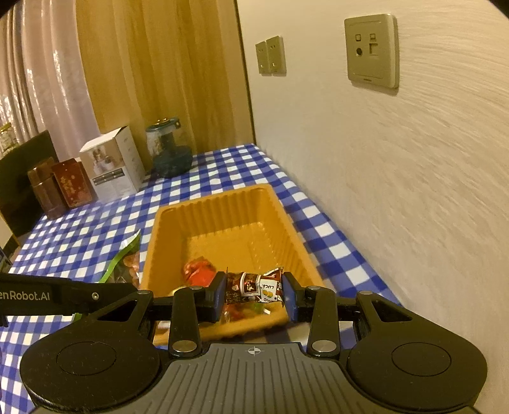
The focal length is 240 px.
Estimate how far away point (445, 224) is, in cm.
17.7
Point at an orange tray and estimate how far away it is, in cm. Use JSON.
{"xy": [242, 229], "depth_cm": 44.1}
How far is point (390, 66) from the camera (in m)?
0.176
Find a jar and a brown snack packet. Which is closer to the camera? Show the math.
Jar: at (172, 160), depth ≈ 64.5 cm
Brown snack packet: at (244, 286), depth ≈ 13.4 cm
Depths: 13.4 < 64.5
Closer to the camera: brown snack packet
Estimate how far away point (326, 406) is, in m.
0.037
